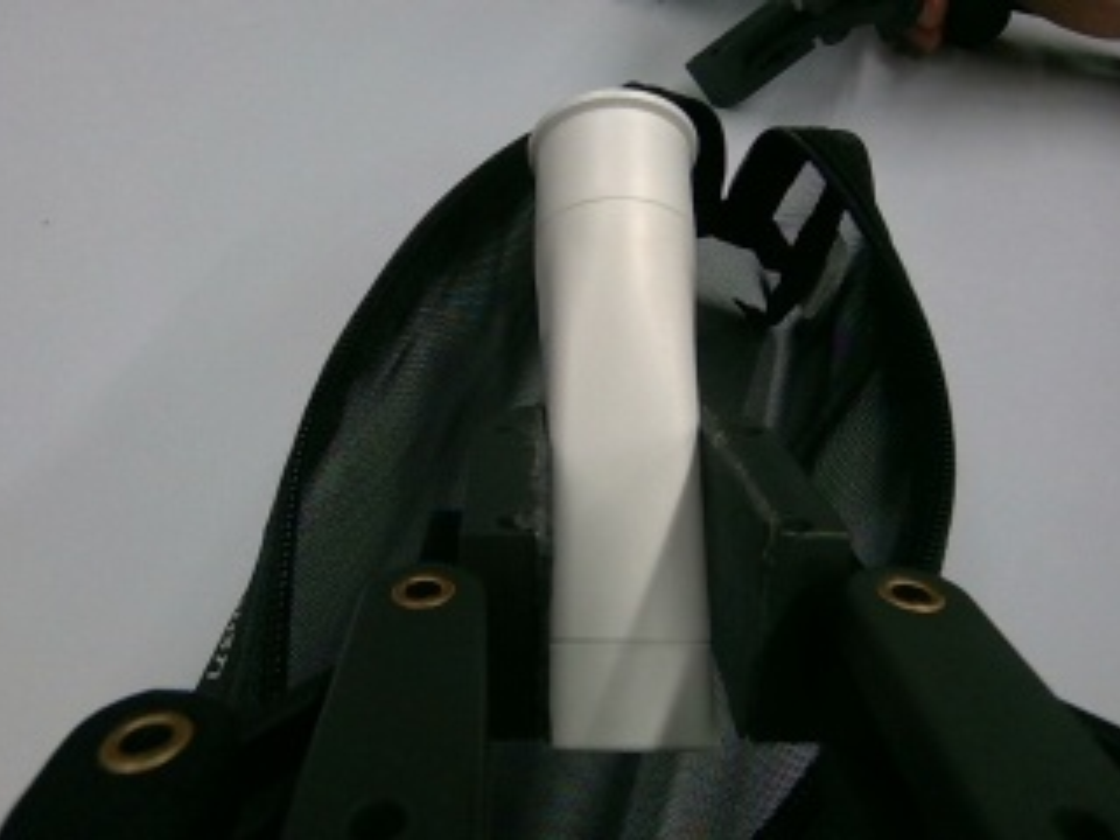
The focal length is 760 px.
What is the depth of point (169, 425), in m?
0.191
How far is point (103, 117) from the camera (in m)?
0.258
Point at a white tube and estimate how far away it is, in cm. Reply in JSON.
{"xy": [617, 141], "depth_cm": 12.3}
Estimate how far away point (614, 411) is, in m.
0.100
